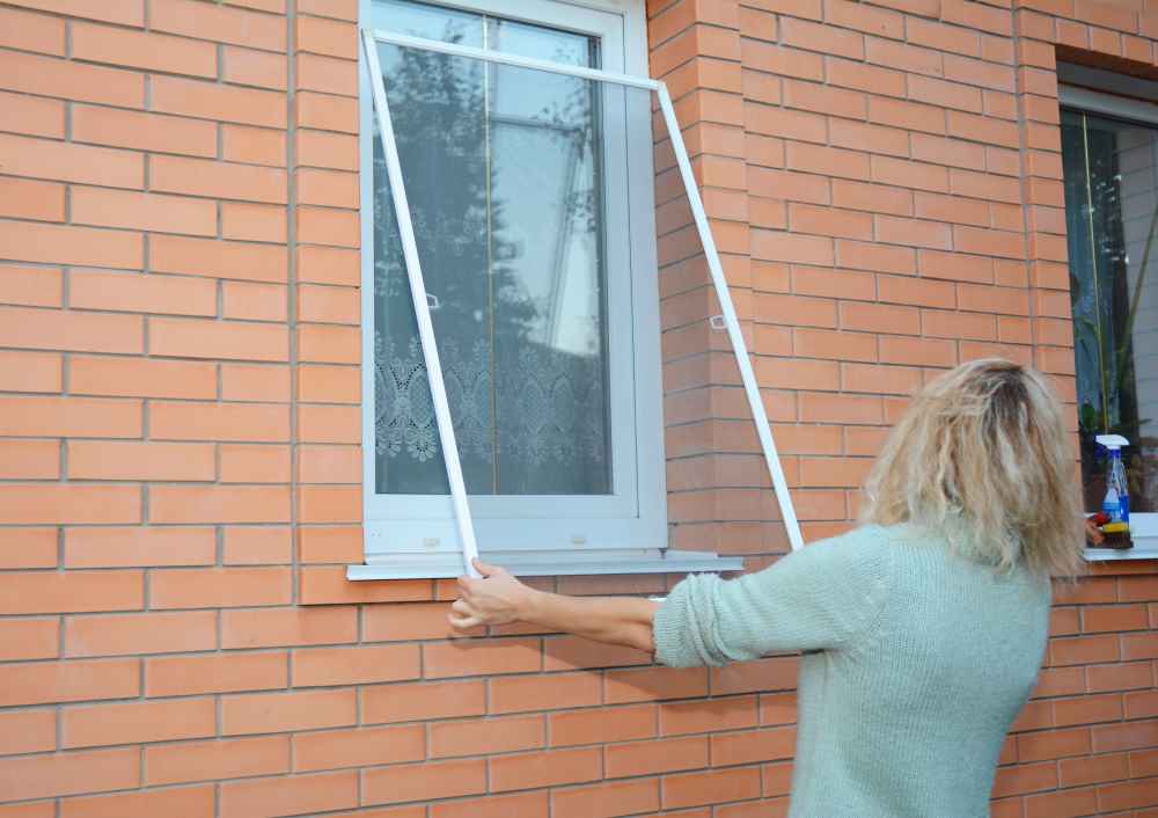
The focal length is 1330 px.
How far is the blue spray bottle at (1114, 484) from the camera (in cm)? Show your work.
Edges: (1111, 433), (1115, 548)
Physical size ≈ 36.6 cm
Size in pixels = √((1115 − 1111)² + (548 − 433)²) = 115 px
Distance from the camera = focal length × physical size ÷ size in pixels = 1330 × 36.6 ÷ 115 = 423.3 cm
